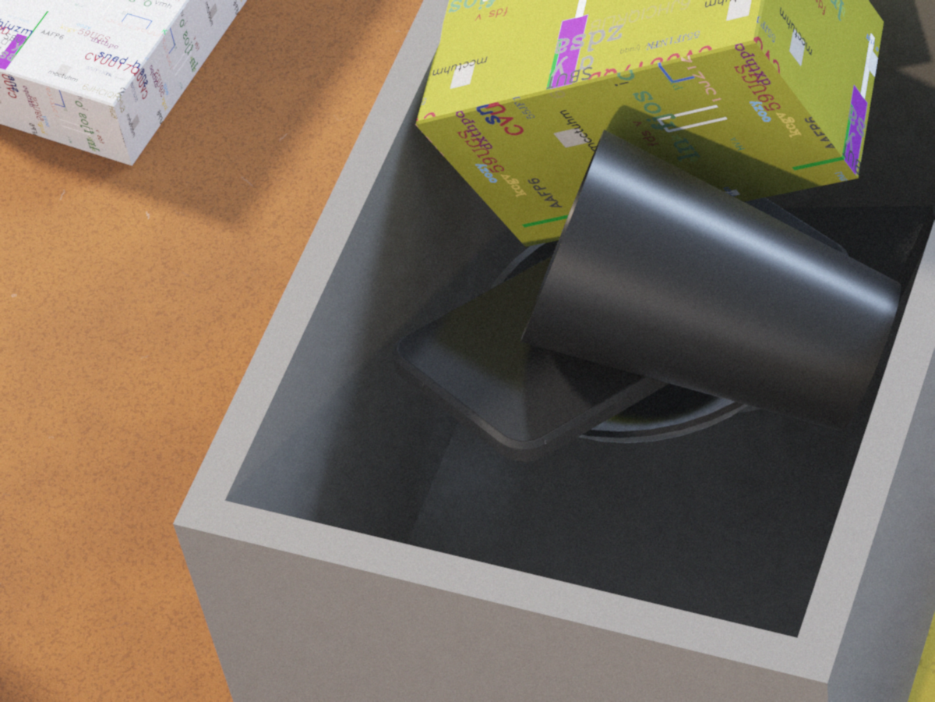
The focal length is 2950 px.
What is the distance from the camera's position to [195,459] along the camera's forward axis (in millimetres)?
1100

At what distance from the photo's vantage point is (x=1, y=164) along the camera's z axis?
1.200 m

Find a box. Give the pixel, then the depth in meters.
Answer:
(650, 90), 0.924 meters

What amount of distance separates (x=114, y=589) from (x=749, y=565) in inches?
9.04

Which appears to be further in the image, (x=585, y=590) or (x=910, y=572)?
(x=910, y=572)

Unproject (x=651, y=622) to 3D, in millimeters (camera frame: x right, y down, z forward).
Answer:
(52, 77, 837)

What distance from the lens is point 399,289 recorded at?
0.995m

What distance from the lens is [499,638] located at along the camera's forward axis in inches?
33.97

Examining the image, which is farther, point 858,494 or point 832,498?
point 832,498

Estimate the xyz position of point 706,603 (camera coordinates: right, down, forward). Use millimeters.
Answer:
(84, 88, 1034)

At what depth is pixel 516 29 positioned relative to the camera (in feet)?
3.158

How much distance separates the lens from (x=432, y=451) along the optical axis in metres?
1.069

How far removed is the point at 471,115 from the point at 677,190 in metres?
0.085

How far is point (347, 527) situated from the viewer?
99.4 cm

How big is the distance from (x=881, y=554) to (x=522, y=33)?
0.701 feet

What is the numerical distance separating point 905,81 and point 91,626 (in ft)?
1.150

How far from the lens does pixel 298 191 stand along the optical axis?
117.4cm

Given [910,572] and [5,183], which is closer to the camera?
[910,572]
